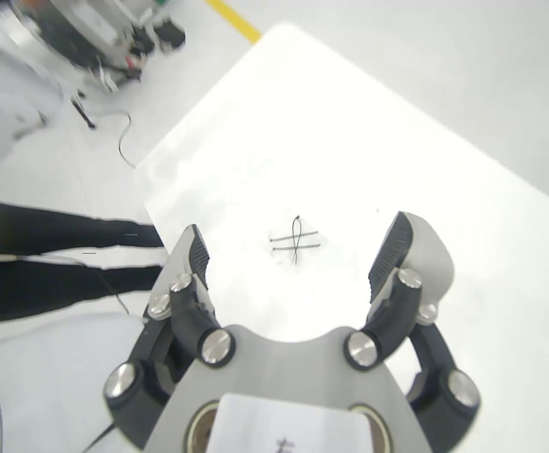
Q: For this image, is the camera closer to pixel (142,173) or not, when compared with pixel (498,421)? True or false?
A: false
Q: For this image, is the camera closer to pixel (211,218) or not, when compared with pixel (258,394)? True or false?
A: false
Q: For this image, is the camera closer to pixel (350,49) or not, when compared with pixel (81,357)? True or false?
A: false
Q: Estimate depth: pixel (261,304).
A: 367 millimeters
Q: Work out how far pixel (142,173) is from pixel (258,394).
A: 647 millimeters
